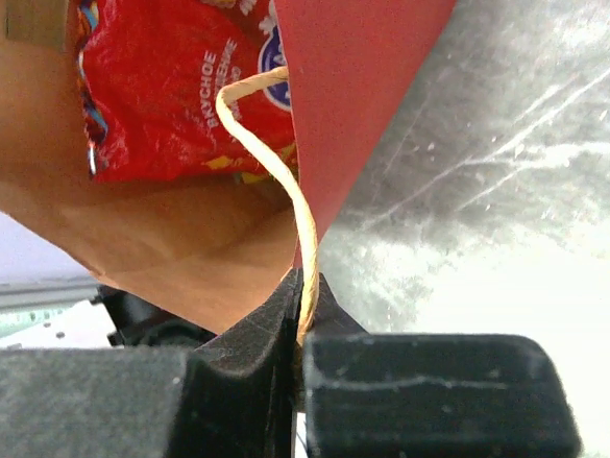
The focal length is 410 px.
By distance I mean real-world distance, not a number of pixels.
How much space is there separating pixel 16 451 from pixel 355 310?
353 millimetres

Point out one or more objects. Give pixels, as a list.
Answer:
- large red snack bag [170, 86]

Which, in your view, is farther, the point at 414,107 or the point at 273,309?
the point at 414,107

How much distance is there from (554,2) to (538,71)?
0.046 meters

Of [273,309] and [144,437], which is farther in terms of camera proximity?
[273,309]

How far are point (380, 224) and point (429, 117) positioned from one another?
98 millimetres

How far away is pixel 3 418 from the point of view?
0.031m

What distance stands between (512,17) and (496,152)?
0.098 metres

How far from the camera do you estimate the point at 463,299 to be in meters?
0.306

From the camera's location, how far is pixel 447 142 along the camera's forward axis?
1.040 feet

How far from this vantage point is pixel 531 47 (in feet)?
0.912

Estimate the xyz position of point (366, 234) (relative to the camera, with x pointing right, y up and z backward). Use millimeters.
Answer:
(55, -5, -365)

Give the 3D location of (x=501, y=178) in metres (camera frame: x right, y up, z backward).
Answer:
(0.142, 0.036, -0.289)

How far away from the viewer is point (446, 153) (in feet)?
1.042

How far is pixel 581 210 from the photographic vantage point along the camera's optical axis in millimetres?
256

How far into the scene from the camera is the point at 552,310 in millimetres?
266

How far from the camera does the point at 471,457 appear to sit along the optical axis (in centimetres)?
2.8

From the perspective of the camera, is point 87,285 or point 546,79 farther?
point 87,285
